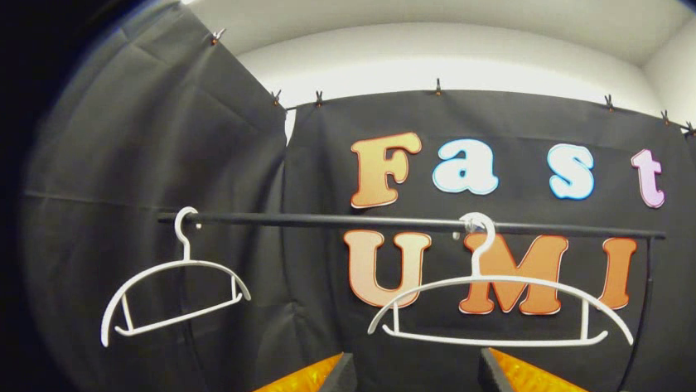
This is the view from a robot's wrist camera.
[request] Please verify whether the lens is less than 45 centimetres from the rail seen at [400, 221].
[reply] yes
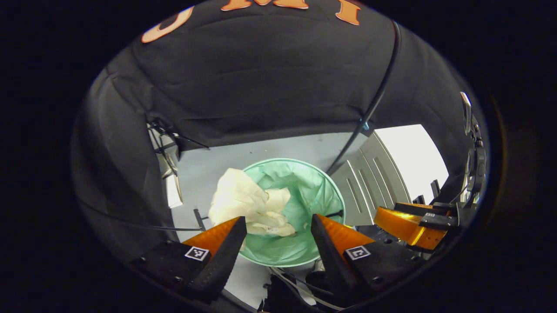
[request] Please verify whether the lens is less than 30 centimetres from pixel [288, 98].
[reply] no
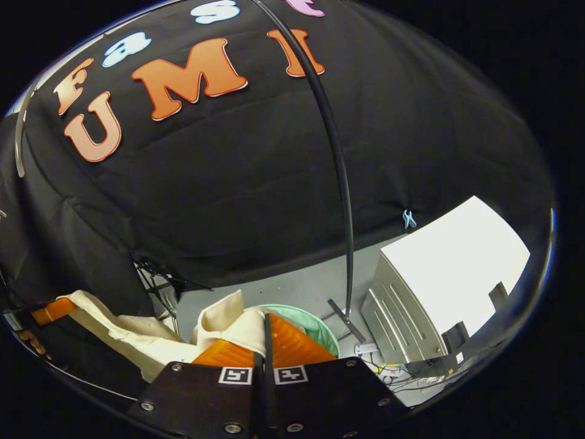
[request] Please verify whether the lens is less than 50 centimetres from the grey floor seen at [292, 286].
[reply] no
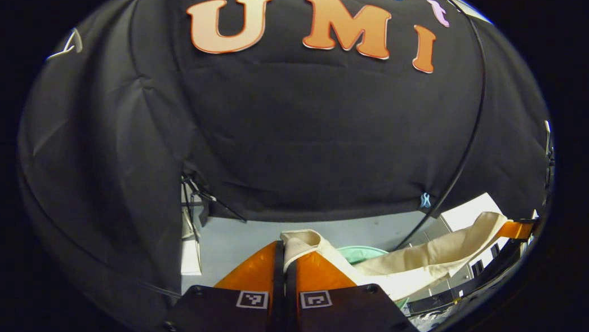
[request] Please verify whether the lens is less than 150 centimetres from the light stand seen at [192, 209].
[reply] yes
